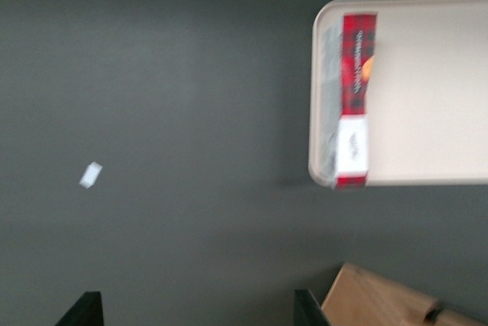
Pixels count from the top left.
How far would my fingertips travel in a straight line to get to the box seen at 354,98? 14.4 inches
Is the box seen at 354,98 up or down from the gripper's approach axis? up
